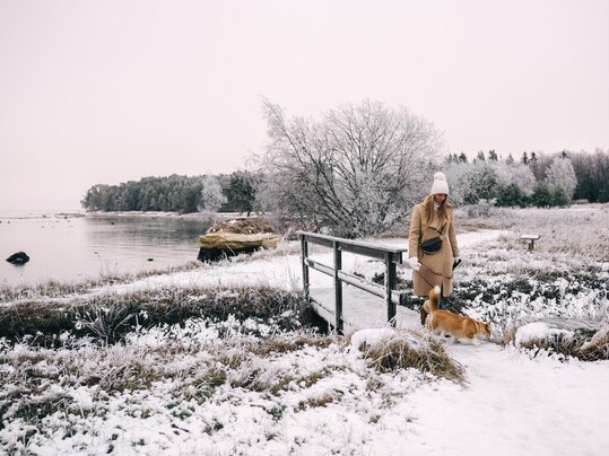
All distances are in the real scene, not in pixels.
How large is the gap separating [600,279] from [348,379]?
8.16 meters

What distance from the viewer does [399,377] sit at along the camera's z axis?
11.7ft

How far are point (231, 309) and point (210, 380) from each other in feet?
14.8

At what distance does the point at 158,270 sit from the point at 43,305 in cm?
488

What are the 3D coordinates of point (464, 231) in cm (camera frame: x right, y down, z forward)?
(867, 21, 2131)

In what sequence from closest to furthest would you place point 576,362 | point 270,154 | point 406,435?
1. point 406,435
2. point 576,362
3. point 270,154

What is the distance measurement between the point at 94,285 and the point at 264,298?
194 inches

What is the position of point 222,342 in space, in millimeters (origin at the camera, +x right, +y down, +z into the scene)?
(-1007, 1404, 4956)

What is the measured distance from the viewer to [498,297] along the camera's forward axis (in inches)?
314

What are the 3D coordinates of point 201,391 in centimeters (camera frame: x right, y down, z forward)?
(-83, 132, 329)

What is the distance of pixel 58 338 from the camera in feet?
23.0

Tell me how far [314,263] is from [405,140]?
48.7 ft

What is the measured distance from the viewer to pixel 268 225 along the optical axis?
24.8 meters

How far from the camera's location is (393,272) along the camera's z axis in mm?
4859

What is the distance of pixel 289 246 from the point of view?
16413 mm

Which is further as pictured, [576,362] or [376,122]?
[376,122]

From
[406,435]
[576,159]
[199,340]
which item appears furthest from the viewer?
[576,159]

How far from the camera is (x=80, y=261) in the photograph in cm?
2237

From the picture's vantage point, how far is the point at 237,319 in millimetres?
7779

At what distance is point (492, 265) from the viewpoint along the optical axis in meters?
10.2

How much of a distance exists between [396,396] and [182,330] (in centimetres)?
511

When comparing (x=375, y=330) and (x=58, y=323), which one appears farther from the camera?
(x=58, y=323)

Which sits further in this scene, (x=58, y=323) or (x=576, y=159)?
(x=576, y=159)
